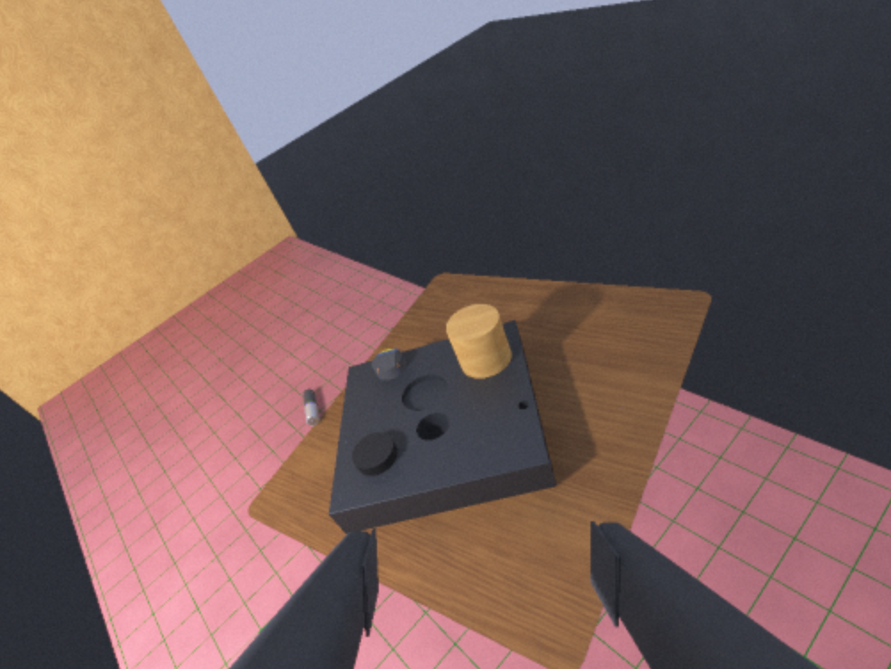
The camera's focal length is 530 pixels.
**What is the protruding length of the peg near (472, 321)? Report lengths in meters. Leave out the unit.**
0.050

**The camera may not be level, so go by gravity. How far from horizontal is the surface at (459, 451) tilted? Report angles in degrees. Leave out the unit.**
0

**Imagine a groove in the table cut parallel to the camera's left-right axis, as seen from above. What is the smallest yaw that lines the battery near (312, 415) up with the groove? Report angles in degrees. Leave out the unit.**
72

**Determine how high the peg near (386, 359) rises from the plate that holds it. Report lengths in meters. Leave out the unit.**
0.013

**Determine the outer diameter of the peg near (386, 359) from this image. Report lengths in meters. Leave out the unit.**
0.034

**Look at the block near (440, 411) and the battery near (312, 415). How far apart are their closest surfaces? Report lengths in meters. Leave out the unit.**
0.045

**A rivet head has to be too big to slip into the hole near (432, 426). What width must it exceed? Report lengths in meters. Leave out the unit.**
0.032

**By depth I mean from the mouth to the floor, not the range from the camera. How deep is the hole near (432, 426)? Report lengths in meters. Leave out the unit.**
0.020

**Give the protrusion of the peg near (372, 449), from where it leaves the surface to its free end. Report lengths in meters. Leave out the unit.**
0.012

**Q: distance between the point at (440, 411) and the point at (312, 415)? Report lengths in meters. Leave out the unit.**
0.169

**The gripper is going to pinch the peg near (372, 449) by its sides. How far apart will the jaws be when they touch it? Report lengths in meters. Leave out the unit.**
0.040

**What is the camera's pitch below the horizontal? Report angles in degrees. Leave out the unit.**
37

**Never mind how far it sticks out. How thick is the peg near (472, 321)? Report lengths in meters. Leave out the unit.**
0.052

